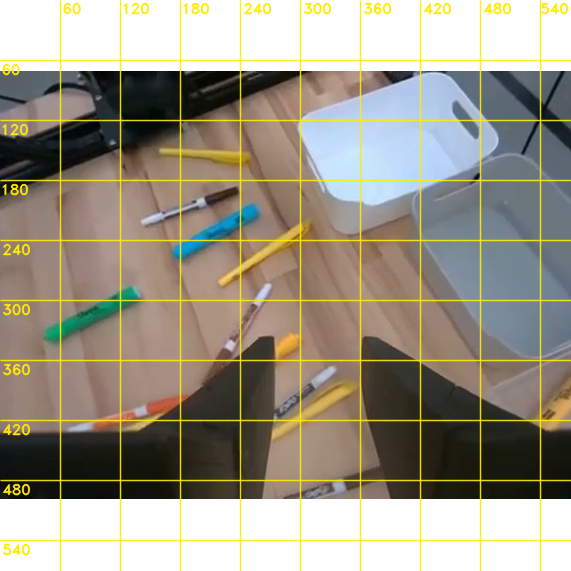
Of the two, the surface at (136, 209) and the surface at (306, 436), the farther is the surface at (136, 209).
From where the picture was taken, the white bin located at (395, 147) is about 52.0 centimeters away.
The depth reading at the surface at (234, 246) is 48.8 centimeters.
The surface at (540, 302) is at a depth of 41.2 centimeters.
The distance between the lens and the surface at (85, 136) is 57.3 centimeters.
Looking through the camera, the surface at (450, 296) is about 39.2 centimeters away.
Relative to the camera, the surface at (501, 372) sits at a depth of 39.0 centimeters.
